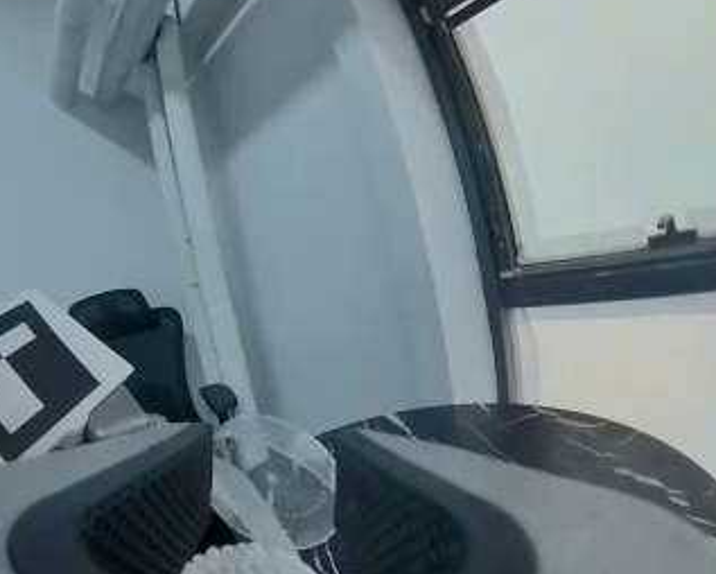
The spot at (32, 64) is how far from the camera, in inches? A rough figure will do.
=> 33
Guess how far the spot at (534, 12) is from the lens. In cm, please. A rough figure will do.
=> 69
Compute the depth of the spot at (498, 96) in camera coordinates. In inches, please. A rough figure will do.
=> 33
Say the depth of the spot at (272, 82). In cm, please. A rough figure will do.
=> 88
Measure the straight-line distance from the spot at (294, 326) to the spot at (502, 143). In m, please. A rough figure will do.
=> 0.81
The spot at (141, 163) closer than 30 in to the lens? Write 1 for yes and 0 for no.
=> 0
